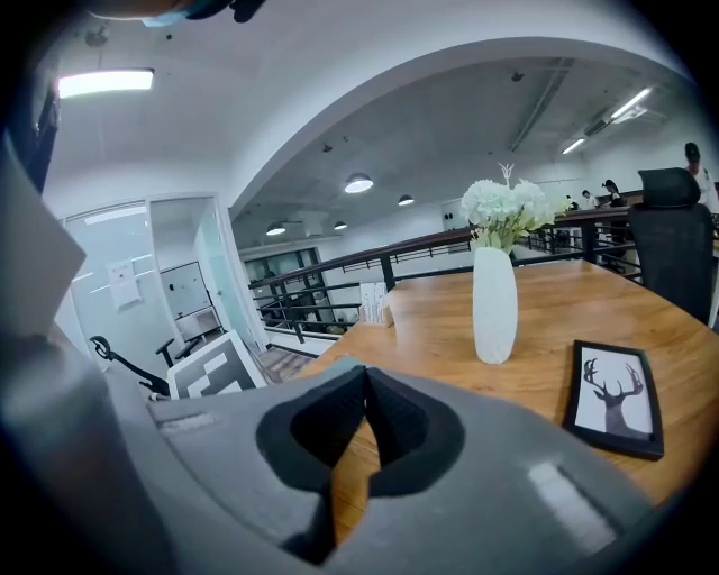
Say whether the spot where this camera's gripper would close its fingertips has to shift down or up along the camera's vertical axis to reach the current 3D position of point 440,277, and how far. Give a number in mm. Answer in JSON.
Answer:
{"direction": "up", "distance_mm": 84}

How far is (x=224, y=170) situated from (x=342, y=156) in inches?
93.21

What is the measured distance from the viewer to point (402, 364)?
331 millimetres

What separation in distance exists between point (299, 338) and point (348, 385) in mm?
2336

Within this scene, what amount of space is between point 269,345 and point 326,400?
9.877 feet

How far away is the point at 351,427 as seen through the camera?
0.08 meters

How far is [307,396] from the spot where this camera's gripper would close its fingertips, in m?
0.04

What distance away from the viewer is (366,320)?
55.7 cm

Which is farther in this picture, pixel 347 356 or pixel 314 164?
pixel 314 164

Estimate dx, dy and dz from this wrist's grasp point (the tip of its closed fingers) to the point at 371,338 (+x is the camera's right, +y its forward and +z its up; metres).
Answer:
(0.035, 0.358, -0.102)

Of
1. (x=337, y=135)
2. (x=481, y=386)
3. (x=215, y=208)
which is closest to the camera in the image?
(x=481, y=386)

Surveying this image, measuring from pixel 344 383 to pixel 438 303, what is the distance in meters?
0.56

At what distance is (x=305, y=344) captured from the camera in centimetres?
214.3

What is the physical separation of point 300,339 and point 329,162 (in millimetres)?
3622

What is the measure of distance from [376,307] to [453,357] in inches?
10.74

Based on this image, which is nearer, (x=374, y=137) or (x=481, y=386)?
(x=481, y=386)

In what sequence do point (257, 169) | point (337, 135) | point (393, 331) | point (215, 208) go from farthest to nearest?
1. point (337, 135)
2. point (215, 208)
3. point (257, 169)
4. point (393, 331)

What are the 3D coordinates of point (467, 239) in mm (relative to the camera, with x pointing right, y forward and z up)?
(596, 849, 246)

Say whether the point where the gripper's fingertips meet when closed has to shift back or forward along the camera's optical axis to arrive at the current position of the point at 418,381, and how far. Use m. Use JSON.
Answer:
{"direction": "back", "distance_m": 0.024}

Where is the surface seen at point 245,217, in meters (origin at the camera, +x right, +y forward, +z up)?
(-3.474, 4.343, 1.991)

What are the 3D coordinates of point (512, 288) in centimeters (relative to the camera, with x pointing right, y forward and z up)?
(22.9, 20.8, -0.7)

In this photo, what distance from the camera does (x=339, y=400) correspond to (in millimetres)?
78

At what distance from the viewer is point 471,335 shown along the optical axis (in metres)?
0.35

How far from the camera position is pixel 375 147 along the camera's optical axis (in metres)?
3.09

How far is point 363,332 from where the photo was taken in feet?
1.67

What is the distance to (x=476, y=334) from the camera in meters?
0.27
